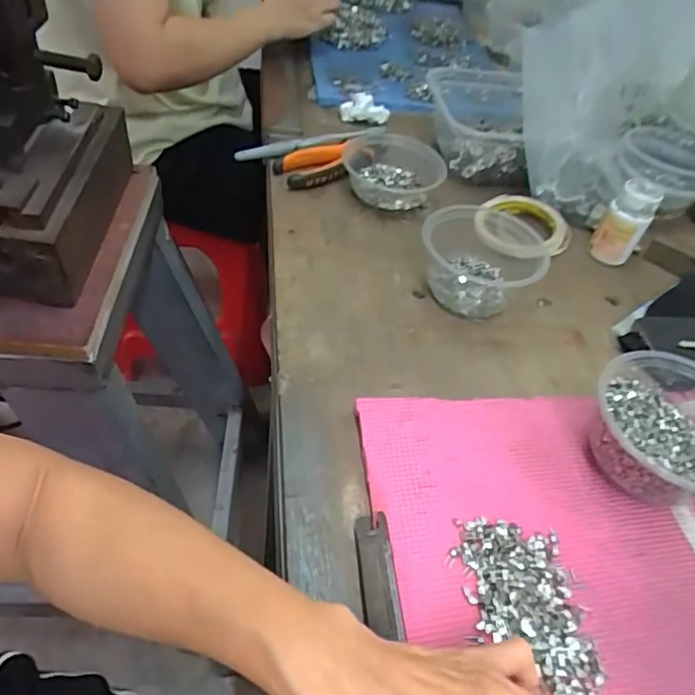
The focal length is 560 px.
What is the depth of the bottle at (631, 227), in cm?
59.7
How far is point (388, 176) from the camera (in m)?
0.623
